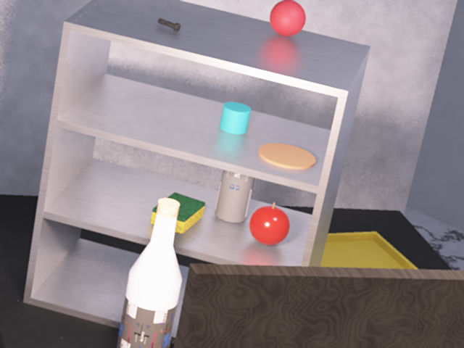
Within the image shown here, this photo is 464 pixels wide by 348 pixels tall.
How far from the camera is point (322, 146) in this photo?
234.7 cm

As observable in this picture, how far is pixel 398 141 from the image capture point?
2.932 m

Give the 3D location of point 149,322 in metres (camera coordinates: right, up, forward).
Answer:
(-0.117, -0.211, 2.109)

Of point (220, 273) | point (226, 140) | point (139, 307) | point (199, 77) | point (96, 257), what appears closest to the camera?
point (220, 273)

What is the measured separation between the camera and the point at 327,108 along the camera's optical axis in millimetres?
2852

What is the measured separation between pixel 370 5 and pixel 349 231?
435mm

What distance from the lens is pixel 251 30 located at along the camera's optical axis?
7.616ft

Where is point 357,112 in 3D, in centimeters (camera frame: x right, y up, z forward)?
(24.4, 11.9, 287.6)

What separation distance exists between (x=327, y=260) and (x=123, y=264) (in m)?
0.403

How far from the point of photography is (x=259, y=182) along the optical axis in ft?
9.439

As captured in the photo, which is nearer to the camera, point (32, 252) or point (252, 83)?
point (32, 252)

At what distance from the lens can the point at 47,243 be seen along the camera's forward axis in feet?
7.793

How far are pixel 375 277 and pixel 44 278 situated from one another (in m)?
1.080

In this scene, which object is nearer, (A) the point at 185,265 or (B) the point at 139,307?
(B) the point at 139,307

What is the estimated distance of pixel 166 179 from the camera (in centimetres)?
250.5

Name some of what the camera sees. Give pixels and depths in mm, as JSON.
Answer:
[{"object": "coaster", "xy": [286, 156], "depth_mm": 2267}, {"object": "cylinder", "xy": [235, 117], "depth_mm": 2314}]

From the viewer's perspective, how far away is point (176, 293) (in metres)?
2.114

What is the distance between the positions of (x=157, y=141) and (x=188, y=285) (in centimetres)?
86.6
